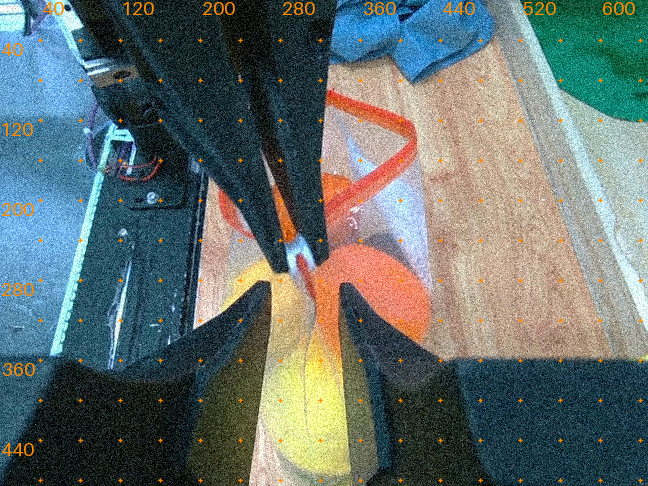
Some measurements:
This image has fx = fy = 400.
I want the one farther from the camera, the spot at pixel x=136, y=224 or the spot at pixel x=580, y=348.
the spot at pixel x=136, y=224
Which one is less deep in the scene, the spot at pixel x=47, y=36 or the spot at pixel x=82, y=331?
the spot at pixel x=82, y=331
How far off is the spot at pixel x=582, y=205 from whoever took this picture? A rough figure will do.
408 millimetres
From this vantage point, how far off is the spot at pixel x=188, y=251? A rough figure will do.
439 millimetres
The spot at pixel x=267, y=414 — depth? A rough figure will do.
243 millimetres
